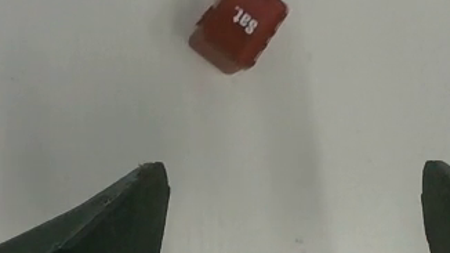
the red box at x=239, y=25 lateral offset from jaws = Left: 0.9 inches
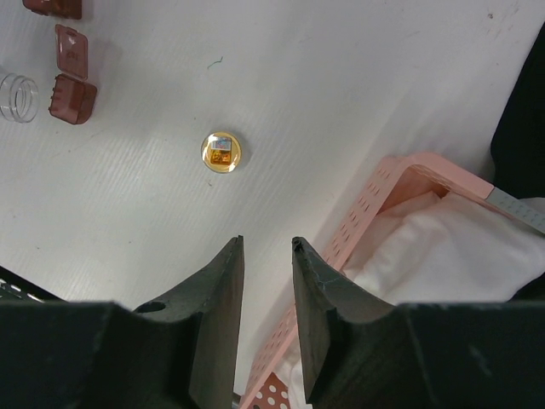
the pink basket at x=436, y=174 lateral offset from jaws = Right: 4.7 inches
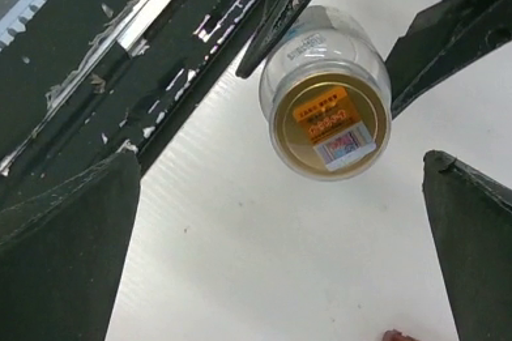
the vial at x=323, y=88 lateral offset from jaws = Right: 0.5 inches
